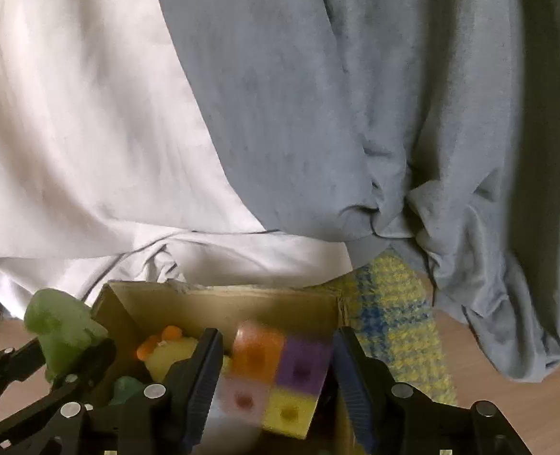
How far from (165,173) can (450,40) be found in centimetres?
34.2

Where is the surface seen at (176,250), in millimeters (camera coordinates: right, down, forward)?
(-158, 34, 433)

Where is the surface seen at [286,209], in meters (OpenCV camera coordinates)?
(0.009, -0.023, 0.377)

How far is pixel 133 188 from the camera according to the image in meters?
0.33

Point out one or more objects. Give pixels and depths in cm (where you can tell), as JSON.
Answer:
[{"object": "four-coloured block cube", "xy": [277, 382]}, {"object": "yellow duck", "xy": [169, 354], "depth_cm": 25.7}]

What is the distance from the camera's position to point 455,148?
0.22m

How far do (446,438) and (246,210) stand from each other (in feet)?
1.33

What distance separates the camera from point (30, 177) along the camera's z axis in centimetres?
27.0

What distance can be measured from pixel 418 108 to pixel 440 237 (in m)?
0.15

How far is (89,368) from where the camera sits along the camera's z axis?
0.404 feet

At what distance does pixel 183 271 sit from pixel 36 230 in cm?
23.1

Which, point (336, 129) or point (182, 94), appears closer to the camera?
point (336, 129)

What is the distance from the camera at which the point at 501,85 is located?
18.2 centimetres

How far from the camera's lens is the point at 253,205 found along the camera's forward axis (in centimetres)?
41.4

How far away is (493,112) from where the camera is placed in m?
0.20

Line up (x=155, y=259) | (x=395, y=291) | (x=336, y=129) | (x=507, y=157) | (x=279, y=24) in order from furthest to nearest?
1. (x=155, y=259)
2. (x=395, y=291)
3. (x=507, y=157)
4. (x=336, y=129)
5. (x=279, y=24)

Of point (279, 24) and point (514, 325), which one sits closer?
point (279, 24)

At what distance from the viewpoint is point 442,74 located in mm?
209
